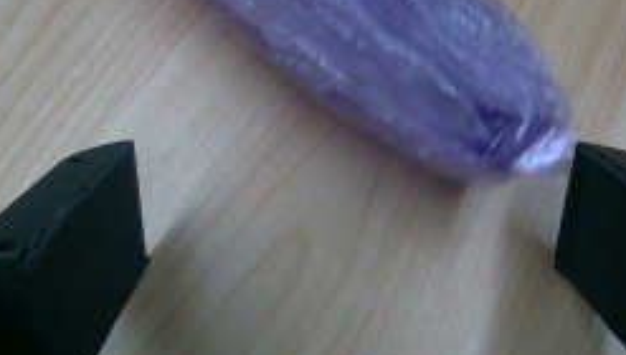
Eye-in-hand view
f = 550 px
<question>Could you estimate how far the point at (546, 318) is from the camera? Give it in millimetres.</question>
<answer>98 mm</answer>
<question>Taking depth into account, what's the distance between the point at (472, 259) and the point at (36, 16)? Give it in millimetres.</question>
<answer>113 mm</answer>
<question>Taking 53 mm as the threshold, is the point at (36, 16) beyond it from the camera?</question>
<answer>yes</answer>
